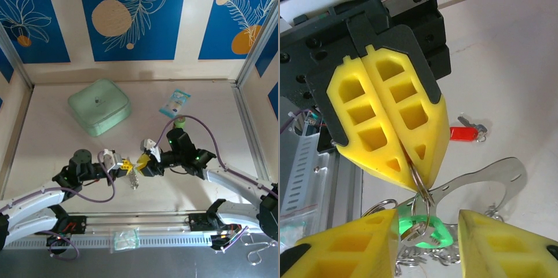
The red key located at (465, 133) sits 23.5cm from the gripper's fingertips.
